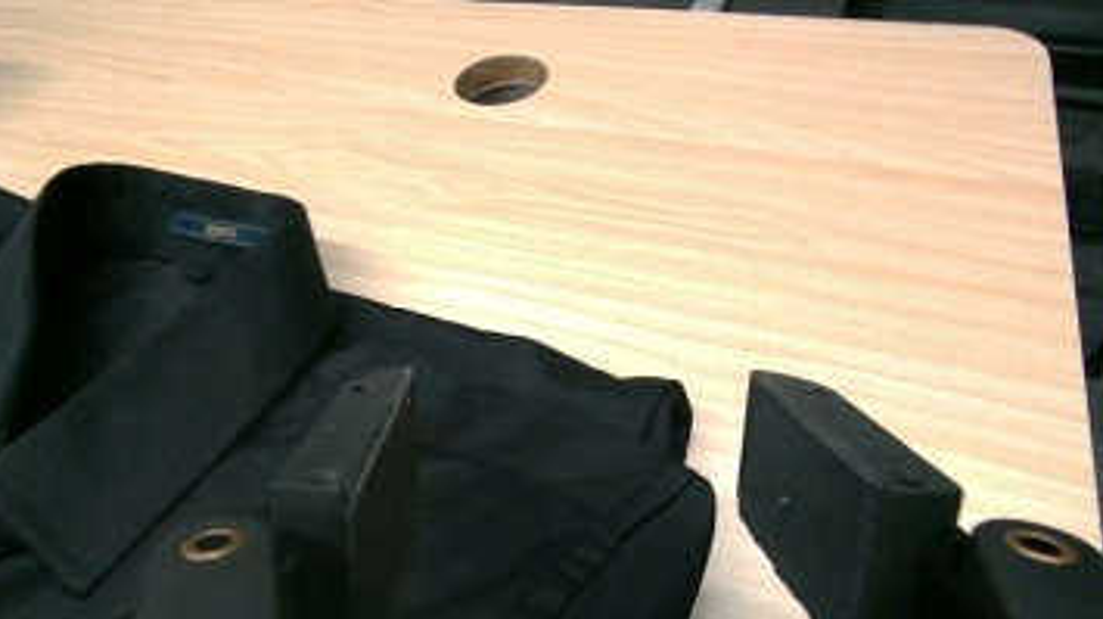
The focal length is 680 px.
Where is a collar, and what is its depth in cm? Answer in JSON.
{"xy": [79, 455], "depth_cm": 19.7}
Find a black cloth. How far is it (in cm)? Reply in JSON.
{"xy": [163, 349], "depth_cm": 20.8}
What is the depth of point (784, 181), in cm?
27.7
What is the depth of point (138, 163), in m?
0.35
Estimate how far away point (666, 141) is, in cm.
30.3
